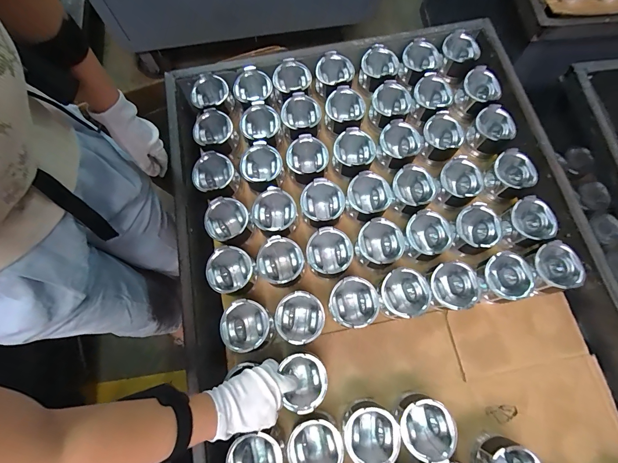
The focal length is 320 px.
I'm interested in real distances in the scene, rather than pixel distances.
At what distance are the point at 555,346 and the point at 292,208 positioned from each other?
544 mm

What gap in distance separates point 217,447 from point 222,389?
0.125 meters

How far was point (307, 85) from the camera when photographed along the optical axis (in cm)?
69.4

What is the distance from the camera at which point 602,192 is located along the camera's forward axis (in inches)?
37.62

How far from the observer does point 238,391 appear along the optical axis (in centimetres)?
44.7

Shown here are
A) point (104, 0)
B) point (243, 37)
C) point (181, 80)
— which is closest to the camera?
point (181, 80)

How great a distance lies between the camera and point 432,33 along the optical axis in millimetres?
717

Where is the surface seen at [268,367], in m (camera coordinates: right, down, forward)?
(-0.062, 0.208, 0.491)

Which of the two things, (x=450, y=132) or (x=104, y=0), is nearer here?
(x=450, y=132)

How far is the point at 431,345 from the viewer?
0.586 metres

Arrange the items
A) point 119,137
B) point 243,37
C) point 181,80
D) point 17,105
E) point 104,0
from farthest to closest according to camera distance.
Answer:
point 243,37 > point 104,0 > point 181,80 > point 119,137 > point 17,105

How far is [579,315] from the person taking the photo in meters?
0.612

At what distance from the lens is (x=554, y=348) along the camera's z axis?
0.589 meters

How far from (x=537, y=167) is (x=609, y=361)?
0.371 metres

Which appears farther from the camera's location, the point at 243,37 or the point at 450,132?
the point at 243,37

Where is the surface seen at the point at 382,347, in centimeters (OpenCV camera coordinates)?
(13.4, 21.2, 58.6)

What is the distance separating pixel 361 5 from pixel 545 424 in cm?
142.0

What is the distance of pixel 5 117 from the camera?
26.1 cm

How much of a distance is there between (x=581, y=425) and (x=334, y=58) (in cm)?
82.9

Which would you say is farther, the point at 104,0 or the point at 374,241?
the point at 104,0

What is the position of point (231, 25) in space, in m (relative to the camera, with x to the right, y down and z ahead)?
(-0.314, -0.833, 1.300)

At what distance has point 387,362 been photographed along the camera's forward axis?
0.578 metres

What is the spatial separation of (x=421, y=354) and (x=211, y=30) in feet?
4.585
